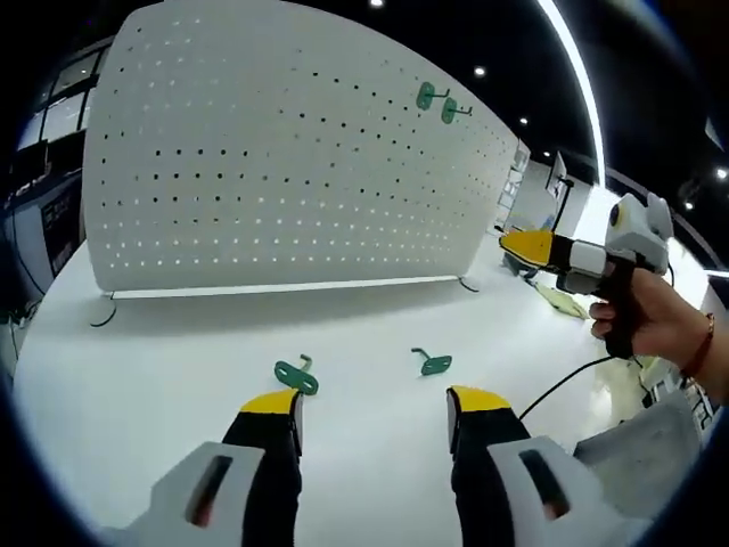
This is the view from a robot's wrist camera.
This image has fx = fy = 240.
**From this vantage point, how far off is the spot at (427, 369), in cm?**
25.6 cm

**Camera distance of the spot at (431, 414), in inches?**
8.3 in

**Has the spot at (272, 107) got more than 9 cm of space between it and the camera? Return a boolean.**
True

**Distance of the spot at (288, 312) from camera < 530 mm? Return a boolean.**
True

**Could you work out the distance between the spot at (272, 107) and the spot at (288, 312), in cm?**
24.1 cm

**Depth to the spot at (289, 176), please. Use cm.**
24.4 cm

